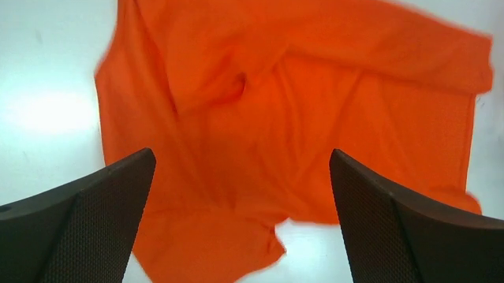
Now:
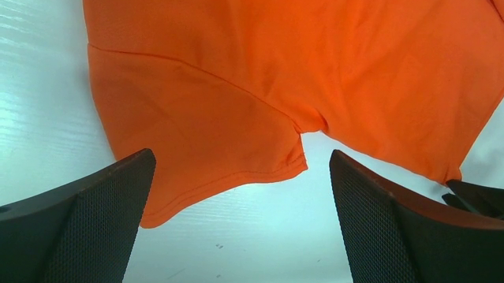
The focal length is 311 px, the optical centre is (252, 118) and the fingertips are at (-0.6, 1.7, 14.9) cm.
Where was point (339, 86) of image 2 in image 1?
[288, 188]
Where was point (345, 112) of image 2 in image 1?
[302, 201]
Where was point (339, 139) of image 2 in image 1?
[305, 221]
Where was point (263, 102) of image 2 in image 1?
[234, 217]
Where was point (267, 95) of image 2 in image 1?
[235, 211]
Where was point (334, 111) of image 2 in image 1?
[291, 205]
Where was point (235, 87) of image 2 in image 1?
[210, 213]
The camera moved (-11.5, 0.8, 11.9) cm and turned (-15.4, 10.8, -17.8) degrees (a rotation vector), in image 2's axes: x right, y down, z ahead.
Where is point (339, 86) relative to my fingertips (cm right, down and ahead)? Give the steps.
Same point in image 1: (288, 188)
Lens distortion: small
Corrected for the turn = (288, 188) rotated by (15.4, -10.8, 17.8) degrees = (220, 103)
Shift in x = 220 - 339 = -119 px
Pixels from centre = 220 - 252 = -32 px
Depth = (focal length · move right - pixels from centre · move ahead) / shift = (311 · (-11.5) - (-32) · 11.9) / (-119) = (-3576.5 - (-380.8)) / (-119) = -3195.7 / (-119) = 26.9 cm
Right of the camera = (x - centre x) · depth / focal length = (339 - 252) · 26.9 / 311 = 7.5 cm
Down from the camera = (y - centre y) · depth / focal length = (86 - 118) · 26.9 / 311 = -2.8 cm
From the fingertips = (right, down, depth) - fingertips = (7.5, -2.8, 26.9) - (-0.6, 1.7, 14.9) = (8.1, -4.5, 12.0) cm
Between the fingers? no
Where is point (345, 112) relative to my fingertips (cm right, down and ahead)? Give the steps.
Same point in image 1: (302, 201)
Lens distortion: small
Corrected for the turn = (302, 201) rotated by (15.4, -10.8, 17.8) degrees = (229, 118)
Shift in x = 229 - 345 = -116 px
Pixels from centre = 229 - 252 = -23 px
Depth = (focal length · move right - pixels from centre · move ahead) / shift = (311 · (-11.5) - (-23) · 11.9) / (-116) = (-3576.5 - (-273.7)) / (-116) = -3302.8 / (-116) = 28.5 cm
Right of the camera = (x - centre x) · depth / focal length = (345 - 252) · 28.5 / 311 = 8.5 cm
Down from the camera = (y - centre y) · depth / focal length = (112 - 118) · 28.5 / 311 = -0.5 cm
From the fingertips = (right, down, depth) - fingertips = (8.5, -0.5, 28.5) - (-0.6, 1.7, 14.9) = (9.1, -2.2, 13.6) cm
Between the fingers? no
